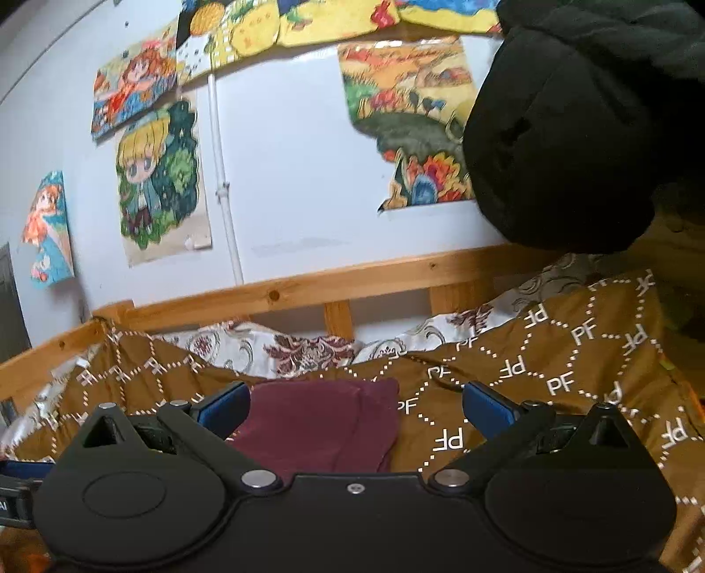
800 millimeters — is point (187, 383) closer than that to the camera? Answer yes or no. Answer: yes
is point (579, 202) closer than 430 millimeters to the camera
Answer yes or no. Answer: yes
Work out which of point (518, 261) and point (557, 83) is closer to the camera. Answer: Point (557, 83), I think.
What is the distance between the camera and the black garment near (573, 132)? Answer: It's roughly 237 millimeters from the lens.
